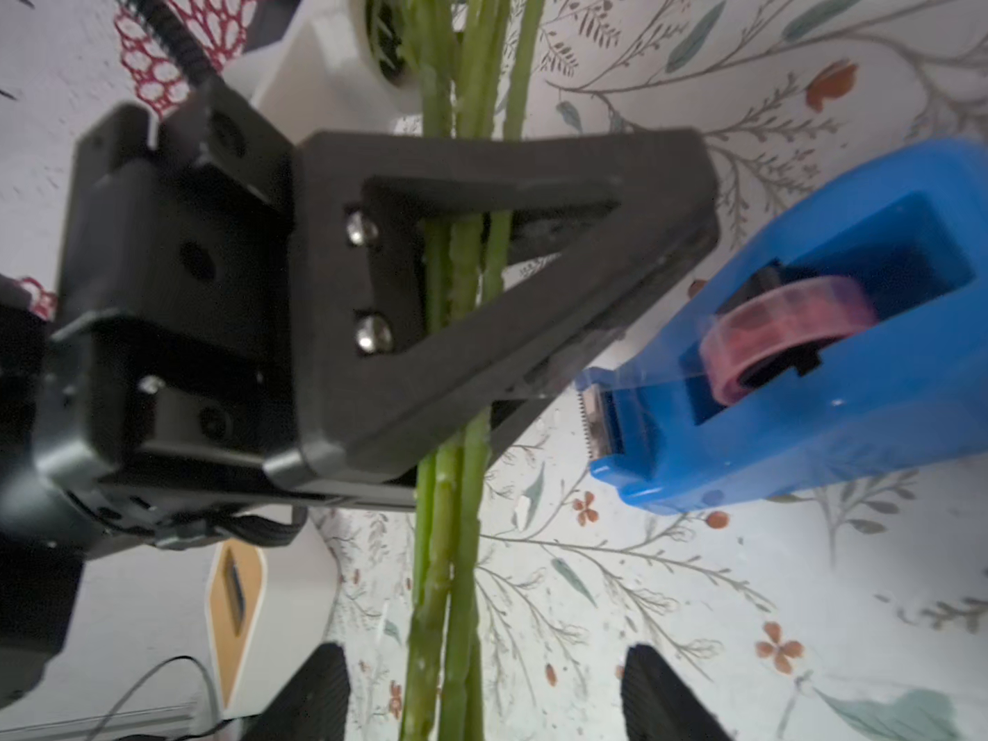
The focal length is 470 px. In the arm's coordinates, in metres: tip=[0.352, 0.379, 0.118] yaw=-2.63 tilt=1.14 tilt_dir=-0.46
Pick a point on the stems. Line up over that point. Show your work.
Stems: pixel (444, 578)
Spot straight below the gripper: (488, 673)
Gap right in the image: about -0.001 m
Gap up in the image: about 0.017 m
Image right, in the arm's axes = (cos(yaw), sin(yaw)) = (cos(-2.63), sin(-2.63)) = (-0.872, -0.490)
Image up, in the arm's axes = (-sin(yaw), cos(yaw)) = (0.490, -0.872)
Move = gap right * image right + gap up * image up = -0.001 * (-0.872, -0.490) + 0.017 * (0.490, -0.872) = (0.009, -0.014) m
Goal = tip + move = (0.352, 0.379) + (0.009, -0.014) = (0.361, 0.365) m
Distance to move = sqrt(0.009^2 + (-0.014)^2) = 0.017 m
Already lined up (within 0.02 m)? 0.017 < 0.02, so yes
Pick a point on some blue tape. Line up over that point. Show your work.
Blue tape: pixel (906, 404)
Spot straight below the gripper: (488, 673)
Gap right in the image: about 0.069 m
Gap up in the image: about 0.049 m
Image right, in the arm's axes = (cos(yaw), sin(yaw)) = (cos(-2.63), sin(-2.63)) = (-0.872, -0.490)
Image up, in the arm's axes = (-sin(yaw), cos(yaw)) = (0.490, -0.872)
Move = gap right * image right + gap up * image up = 0.069 * (-0.872, -0.490) + 0.049 * (0.490, -0.872) = (-0.036, -0.077) m
Goal = tip + move = (0.352, 0.379) + (-0.036, -0.077) = (0.316, 0.302) m
Distance to move = sqrt((-0.036)^2 + (-0.077)^2) = 0.085 m
Already lined up (within 0.02 m)? 0.085 >= 0.02, so no
